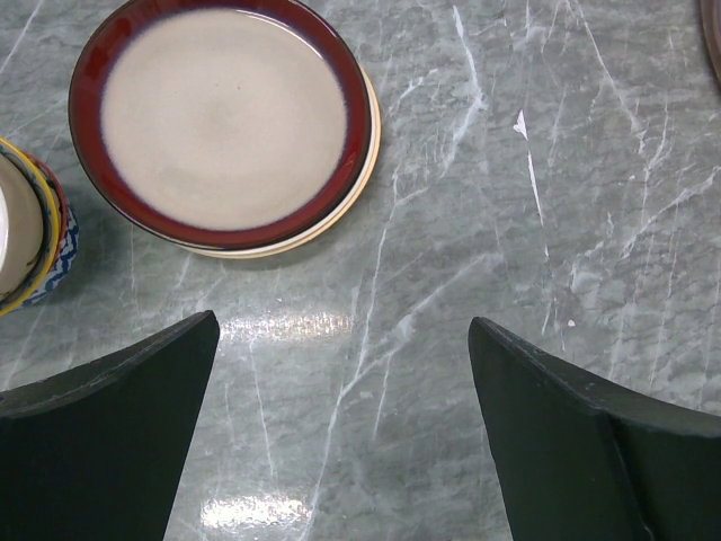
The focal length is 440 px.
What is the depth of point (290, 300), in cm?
32.5
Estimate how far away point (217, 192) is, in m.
0.31
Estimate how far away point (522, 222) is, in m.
0.34
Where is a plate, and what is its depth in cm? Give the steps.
Location: (139, 21)
Opposite edges: (70, 125), (371, 125)
Size in pixels = 371 − 70 = 301 px
Real size ≈ 20.3 cm
Distance = focal length × real size ÷ size in pixels = 440 × 20.3 ÷ 301 = 29.7 cm
